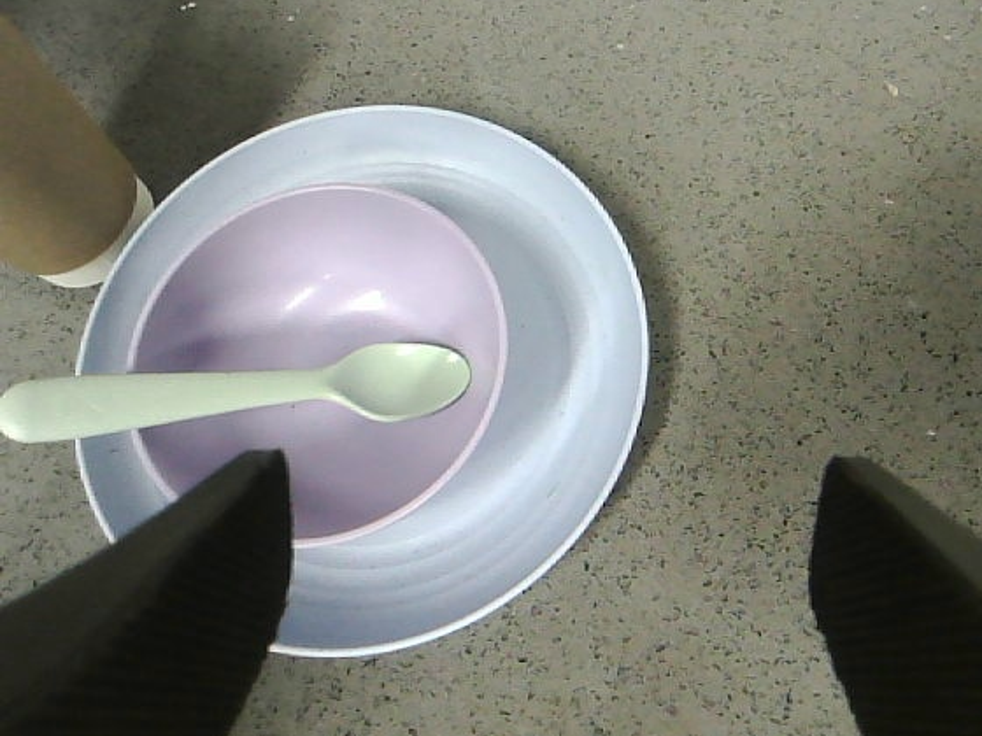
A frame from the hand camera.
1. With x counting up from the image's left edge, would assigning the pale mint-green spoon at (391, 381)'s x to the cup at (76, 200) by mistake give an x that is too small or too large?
too large
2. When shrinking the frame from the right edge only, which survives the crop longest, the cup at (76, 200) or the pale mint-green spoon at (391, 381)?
the cup
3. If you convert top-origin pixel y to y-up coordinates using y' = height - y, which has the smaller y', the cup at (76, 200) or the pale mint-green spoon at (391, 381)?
the pale mint-green spoon
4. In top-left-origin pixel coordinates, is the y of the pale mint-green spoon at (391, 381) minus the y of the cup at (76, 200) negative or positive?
positive
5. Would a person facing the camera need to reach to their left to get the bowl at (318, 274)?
no
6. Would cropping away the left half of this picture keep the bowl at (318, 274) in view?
no
